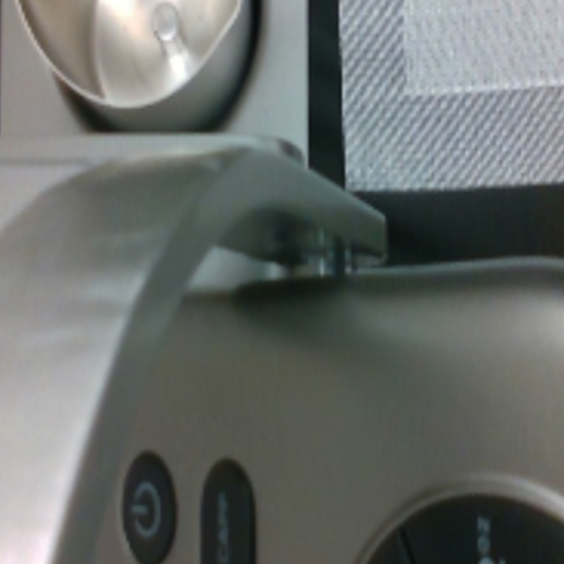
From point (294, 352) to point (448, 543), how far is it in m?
0.037

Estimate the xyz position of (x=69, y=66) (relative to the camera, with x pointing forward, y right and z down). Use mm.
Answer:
(369, -102, -69)

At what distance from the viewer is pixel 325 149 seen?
473 mm

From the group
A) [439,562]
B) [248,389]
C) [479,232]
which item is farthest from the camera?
[479,232]

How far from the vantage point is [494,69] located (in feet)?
1.562

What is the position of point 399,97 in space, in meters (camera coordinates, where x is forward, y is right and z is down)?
(0.477, 0.074, -0.078)

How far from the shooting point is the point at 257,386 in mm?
143

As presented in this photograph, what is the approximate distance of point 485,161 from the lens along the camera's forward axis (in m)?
0.472

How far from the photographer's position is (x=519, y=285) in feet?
0.400

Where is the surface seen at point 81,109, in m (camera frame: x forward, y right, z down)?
(0.348, -0.091, -0.052)

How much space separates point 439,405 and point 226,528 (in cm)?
4.5

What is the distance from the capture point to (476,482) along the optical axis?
0.385ft

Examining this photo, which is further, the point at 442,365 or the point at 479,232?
the point at 479,232

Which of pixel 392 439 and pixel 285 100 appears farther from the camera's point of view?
pixel 285 100

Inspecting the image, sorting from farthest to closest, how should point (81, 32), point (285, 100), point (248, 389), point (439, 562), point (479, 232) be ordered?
point (479, 232) > point (81, 32) > point (285, 100) > point (248, 389) > point (439, 562)

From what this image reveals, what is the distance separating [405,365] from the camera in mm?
127

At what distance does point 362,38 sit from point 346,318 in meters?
0.361

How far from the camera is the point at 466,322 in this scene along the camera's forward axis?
0.124 metres

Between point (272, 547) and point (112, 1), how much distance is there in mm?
300

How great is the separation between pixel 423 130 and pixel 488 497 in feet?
1.226

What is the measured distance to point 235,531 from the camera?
5.58 inches

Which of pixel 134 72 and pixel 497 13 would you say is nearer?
pixel 134 72
